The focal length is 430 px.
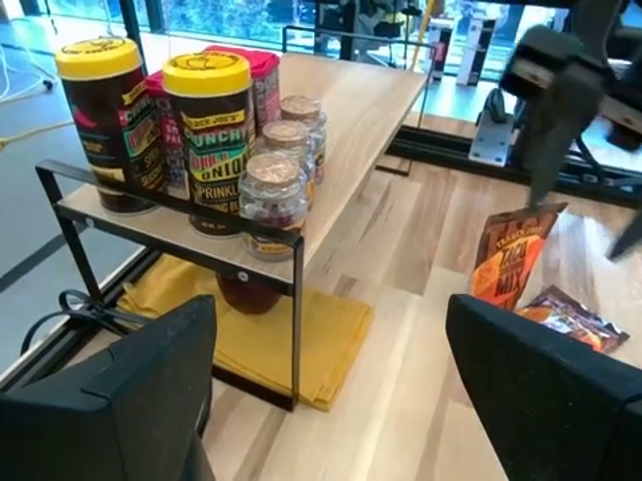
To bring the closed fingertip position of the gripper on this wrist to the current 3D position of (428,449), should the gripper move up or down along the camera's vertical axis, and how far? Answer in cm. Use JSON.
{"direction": "down", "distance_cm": 14.1}

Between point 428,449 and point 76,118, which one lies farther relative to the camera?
point 428,449

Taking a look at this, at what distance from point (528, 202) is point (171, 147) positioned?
23.8cm

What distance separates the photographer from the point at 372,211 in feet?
1.867

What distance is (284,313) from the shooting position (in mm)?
421

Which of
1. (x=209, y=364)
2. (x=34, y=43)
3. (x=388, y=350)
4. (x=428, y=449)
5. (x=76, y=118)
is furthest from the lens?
(x=34, y=43)

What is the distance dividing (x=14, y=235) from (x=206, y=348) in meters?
1.985

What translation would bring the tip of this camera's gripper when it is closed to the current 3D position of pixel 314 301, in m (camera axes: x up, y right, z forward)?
(-0.041, -0.008, 0.325)

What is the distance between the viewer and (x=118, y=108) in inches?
10.07

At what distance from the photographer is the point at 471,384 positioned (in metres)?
0.097

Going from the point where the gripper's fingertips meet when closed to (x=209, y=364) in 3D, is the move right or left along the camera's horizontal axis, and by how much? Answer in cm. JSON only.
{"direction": "left", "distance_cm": 2.7}

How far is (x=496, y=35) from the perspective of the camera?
2.963 metres

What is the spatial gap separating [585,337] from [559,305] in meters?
0.039

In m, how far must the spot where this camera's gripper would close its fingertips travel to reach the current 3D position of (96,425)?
0.065

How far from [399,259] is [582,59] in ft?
0.906

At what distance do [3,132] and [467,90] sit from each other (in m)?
2.873

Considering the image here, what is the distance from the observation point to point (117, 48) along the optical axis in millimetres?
251

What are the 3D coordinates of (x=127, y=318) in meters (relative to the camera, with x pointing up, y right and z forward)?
(-0.072, -0.178, 0.383)

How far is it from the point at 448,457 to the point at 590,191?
452 mm

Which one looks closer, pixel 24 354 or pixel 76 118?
pixel 76 118

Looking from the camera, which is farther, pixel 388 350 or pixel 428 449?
pixel 388 350

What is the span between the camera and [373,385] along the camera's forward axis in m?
0.377

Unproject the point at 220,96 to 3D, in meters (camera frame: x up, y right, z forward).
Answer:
(0.079, -0.056, 0.235)

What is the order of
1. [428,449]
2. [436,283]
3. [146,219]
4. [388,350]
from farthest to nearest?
[436,283]
[388,350]
[428,449]
[146,219]

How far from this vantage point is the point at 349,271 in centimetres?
48.1

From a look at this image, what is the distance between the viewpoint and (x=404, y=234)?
0.536 m

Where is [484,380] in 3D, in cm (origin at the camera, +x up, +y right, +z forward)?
(-2.9, 3.3, 9.1)
